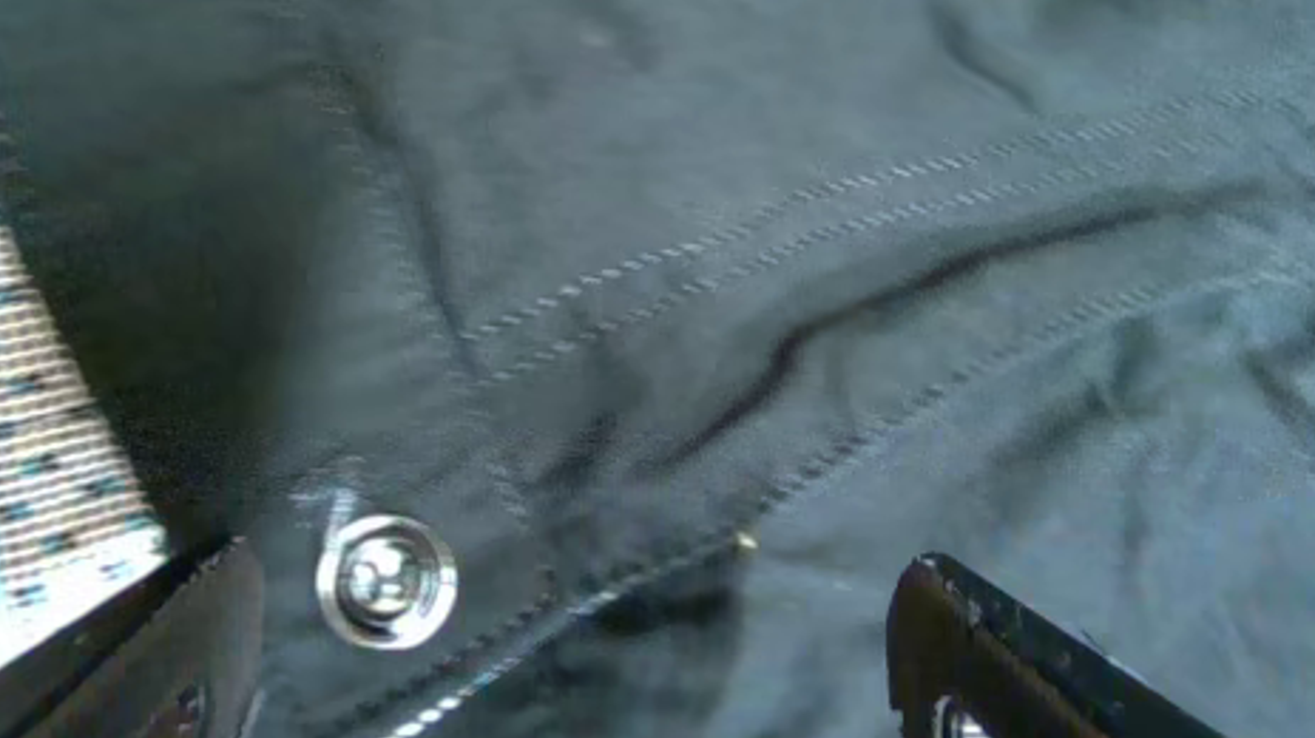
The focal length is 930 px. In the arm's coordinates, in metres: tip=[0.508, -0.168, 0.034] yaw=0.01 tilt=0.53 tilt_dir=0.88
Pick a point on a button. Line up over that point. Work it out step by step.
Button: at (387, 574)
Going straight down, the gripper lands at: (476, 480)
Offset right in the image: about -0.013 m
Offset up in the image: about -0.012 m
Image right, in the arm's axes = (cos(yaw), sin(yaw)) = (cos(0.01), sin(0.01)) = (1.000, 0.010)
Image up, in the arm's axes = (-sin(yaw), cos(yaw)) = (-0.010, 1.000)
Move = offset right * image right + offset up * image up = -0.013 * (1.000, 0.010) + (-0.012) * (-0.010, 1.000) = (-0.013, -0.012) m
Goal = tip + move = (0.508, -0.168) + (-0.013, -0.012) = (0.495, -0.180) m
Distance to move = sqrt((-0.013)^2 + (-0.012)^2) = 0.018 m
Lined up to begin with (within 0.02 m)? 0.018 < 0.02, so yes
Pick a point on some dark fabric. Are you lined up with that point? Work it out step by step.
Dark fabric: at (688, 146)
Going straight down, the gripper lands at: (476, 480)
Offset right in the image: about 0.032 m
Offset up in the image: about 0.049 m
Image right, in the arm's axes = (cos(yaw), sin(yaw)) = (cos(0.01), sin(0.01)) = (1.000, 0.010)
Image up, in the arm's axes = (-sin(yaw), cos(yaw)) = (-0.010, 1.000)
Move = offset right * image right + offset up * image up = 0.032 * (1.000, 0.010) + 0.049 * (-0.010, 1.000) = (0.032, 0.049) m
Goal = tip + move = (0.508, -0.168) + (0.032, 0.049) = (0.540, -0.119) m
Distance to move = sqrt(0.032^2 + 0.049^2) = 0.059 m
Lined up (within 0.02 m)? 0.059 >= 0.02, so no
